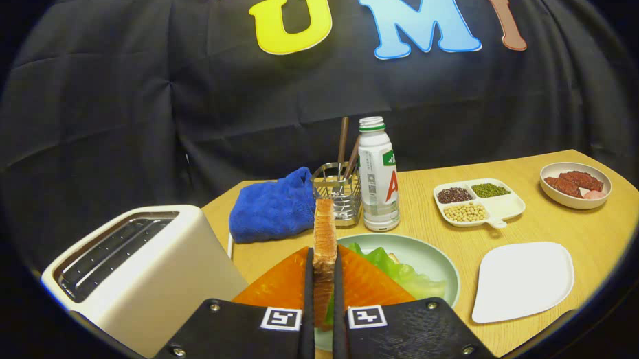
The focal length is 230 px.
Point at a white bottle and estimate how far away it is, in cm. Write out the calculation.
Pixel: (378, 175)
Opposite edges: (359, 175), (396, 172)
Span in the image = √((396 - 359)² + (175 - 172)²) = 37 px
Actual span ≈ 5.8 cm
Depth = focal length × actual span / span in the image = 230 × 5.8 / 37 = 36.1 cm
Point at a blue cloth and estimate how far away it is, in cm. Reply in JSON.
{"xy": [273, 206], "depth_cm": 40.6}
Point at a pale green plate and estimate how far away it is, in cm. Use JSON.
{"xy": [428, 257], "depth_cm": 23.9}
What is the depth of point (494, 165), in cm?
50.8
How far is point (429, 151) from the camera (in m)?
0.67
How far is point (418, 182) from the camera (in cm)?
52.7
